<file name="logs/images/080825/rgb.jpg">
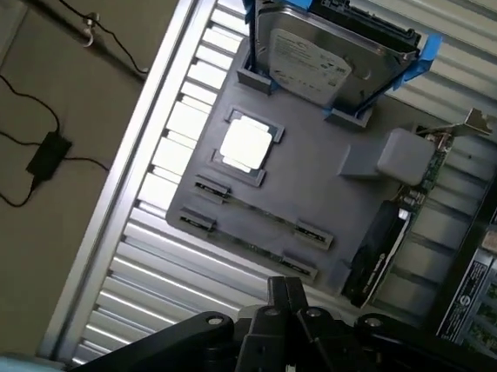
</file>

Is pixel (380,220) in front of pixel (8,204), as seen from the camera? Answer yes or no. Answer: Yes
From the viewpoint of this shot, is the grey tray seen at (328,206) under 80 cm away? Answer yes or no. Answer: Yes
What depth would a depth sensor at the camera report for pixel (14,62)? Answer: 123.7 cm
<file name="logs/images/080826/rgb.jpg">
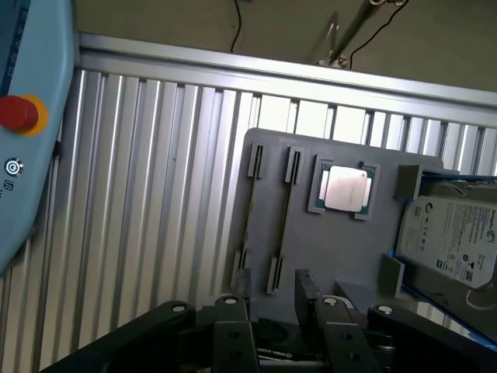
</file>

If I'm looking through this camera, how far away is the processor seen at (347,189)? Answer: 30.1 cm
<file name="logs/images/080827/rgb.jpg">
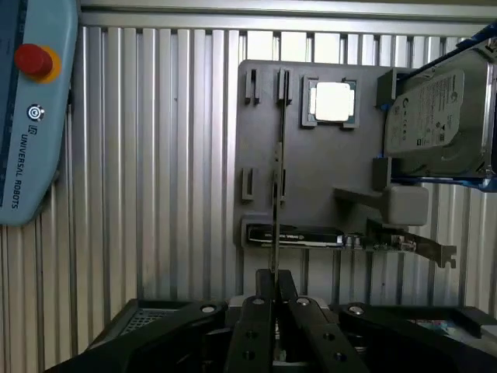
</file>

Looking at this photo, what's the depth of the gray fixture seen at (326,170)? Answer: 35.6 cm
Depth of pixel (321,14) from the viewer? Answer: 35.7 cm
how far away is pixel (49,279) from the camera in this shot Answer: 35.9 cm
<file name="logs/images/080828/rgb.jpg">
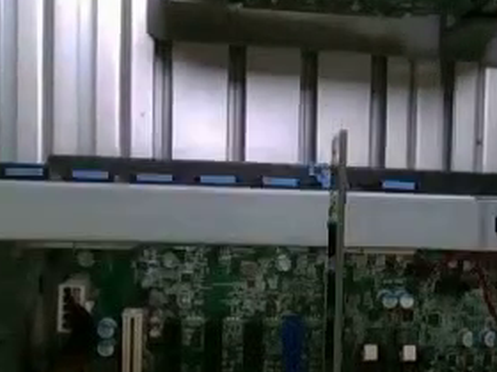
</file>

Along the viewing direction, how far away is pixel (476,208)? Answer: 21.9 cm
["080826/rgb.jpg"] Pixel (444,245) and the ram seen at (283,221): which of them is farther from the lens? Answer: The ram seen at (283,221)
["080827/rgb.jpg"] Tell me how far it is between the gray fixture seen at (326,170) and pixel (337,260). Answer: 11.2 cm
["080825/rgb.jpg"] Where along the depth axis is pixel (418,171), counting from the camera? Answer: 20.2 cm
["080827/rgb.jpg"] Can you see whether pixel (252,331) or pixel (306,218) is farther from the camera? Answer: Pixel (306,218)
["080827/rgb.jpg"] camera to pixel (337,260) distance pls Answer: 37.3 cm
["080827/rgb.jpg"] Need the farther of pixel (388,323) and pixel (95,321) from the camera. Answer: Pixel (95,321)
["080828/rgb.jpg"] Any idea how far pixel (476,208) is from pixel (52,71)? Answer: 23.8 cm
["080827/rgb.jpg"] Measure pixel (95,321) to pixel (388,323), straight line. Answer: 37.3 cm
